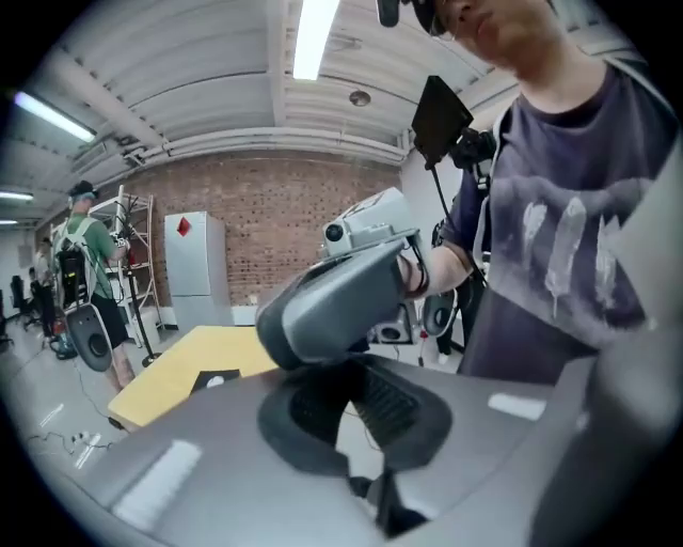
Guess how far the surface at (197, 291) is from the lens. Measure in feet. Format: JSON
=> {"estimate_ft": 4.3}
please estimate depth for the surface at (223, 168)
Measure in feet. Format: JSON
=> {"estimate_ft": 5.4}
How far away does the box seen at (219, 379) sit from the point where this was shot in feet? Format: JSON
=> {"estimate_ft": 1.0}
